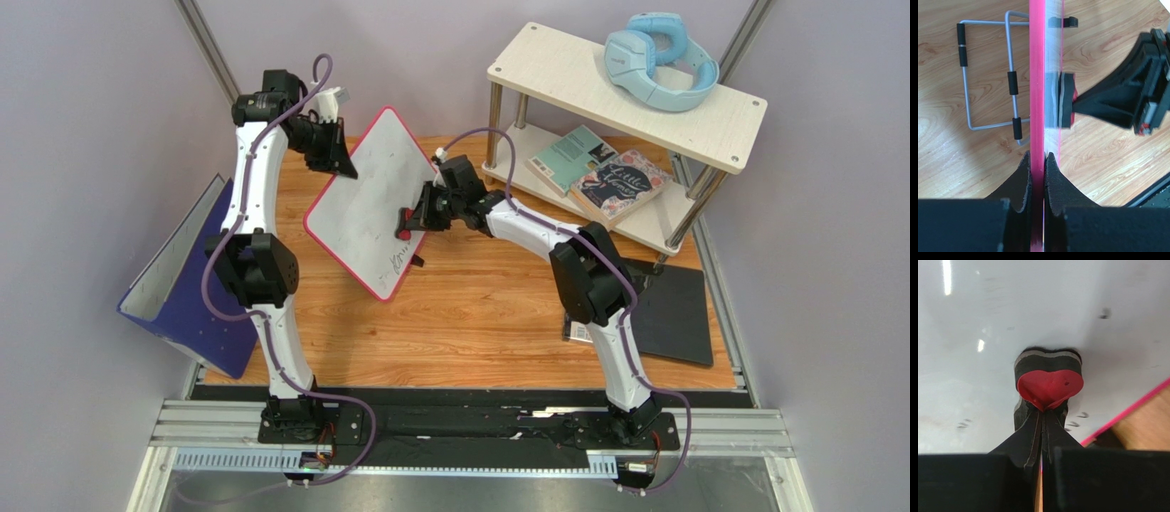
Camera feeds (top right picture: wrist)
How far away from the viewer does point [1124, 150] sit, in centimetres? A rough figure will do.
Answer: Approximately 50 centimetres.
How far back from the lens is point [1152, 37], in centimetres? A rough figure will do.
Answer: Point [1152, 37] sits about 24 centimetres away.
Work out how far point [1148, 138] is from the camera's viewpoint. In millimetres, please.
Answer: 517 millimetres from the camera.
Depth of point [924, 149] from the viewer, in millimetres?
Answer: 328 millimetres.
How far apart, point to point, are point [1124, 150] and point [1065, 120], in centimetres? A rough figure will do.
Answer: The distance is about 26 centimetres.
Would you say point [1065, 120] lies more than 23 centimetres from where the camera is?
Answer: Yes
